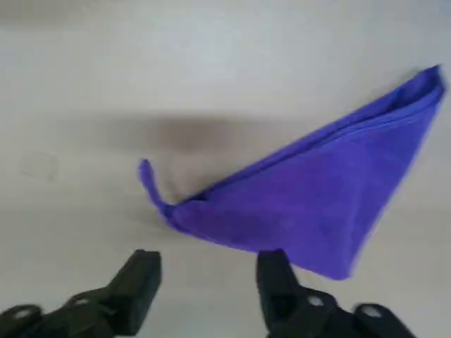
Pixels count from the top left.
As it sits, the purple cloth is 3 cm tall.
